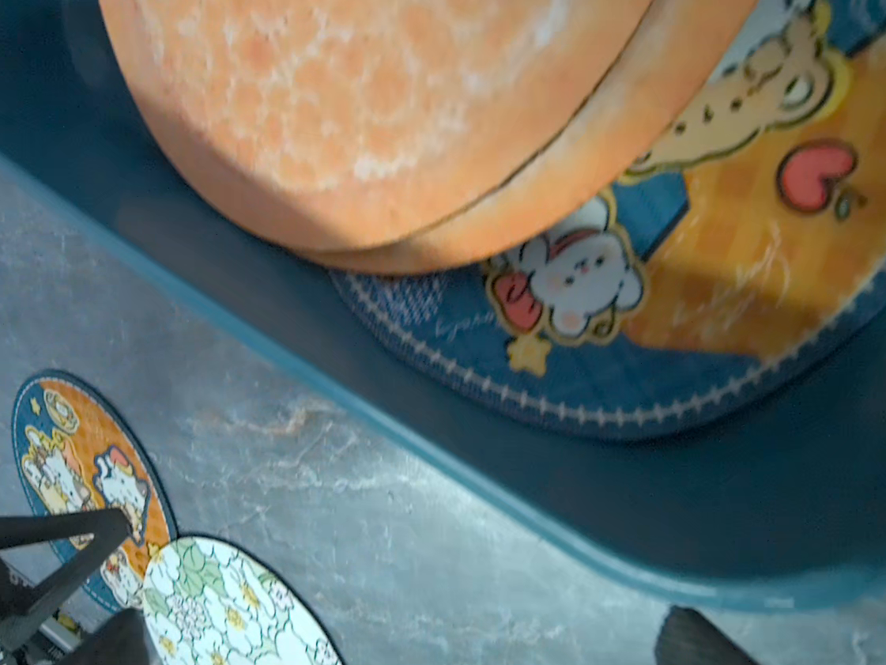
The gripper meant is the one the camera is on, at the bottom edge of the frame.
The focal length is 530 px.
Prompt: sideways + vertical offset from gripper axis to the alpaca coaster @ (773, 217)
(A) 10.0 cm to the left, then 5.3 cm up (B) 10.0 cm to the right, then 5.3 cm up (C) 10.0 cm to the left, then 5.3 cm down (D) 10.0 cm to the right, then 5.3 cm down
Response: (B)

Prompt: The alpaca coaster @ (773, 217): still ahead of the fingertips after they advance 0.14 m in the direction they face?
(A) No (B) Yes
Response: (A)

